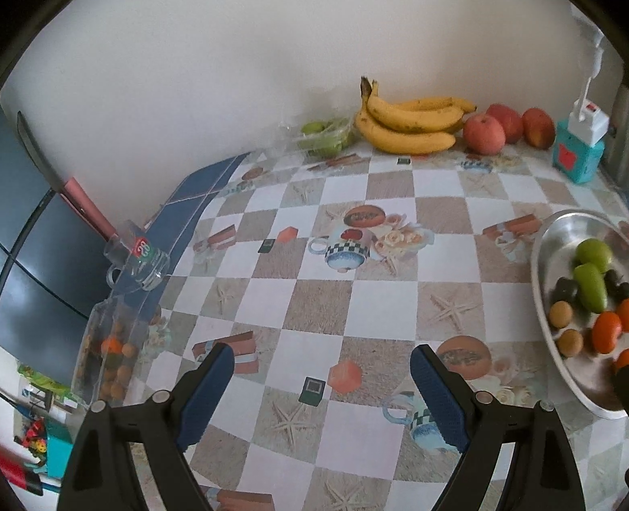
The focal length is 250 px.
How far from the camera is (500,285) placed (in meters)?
0.191

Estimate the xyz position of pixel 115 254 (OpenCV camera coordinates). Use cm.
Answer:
(-33.2, -1.1, 31.7)

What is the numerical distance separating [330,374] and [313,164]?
14.05 inches

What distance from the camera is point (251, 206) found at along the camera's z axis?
400 mm

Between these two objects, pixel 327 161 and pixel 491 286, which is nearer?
pixel 491 286

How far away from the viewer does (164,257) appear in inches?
15.92

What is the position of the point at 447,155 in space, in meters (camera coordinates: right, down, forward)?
(0.207, -0.163, 0.329)

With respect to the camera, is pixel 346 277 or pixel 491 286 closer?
pixel 491 286

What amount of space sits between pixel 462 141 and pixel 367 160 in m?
0.179

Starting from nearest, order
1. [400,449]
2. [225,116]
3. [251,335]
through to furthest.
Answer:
1. [400,449]
2. [251,335]
3. [225,116]

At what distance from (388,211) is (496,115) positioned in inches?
11.63

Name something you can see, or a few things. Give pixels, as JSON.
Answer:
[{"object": "clear cup", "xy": [138, 260]}]

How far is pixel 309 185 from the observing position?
0.381 meters

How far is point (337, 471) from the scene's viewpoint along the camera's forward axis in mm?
142

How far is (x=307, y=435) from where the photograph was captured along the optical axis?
0.557 ft

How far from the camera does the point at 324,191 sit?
36.2cm

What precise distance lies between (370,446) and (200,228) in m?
0.429

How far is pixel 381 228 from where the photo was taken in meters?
0.283
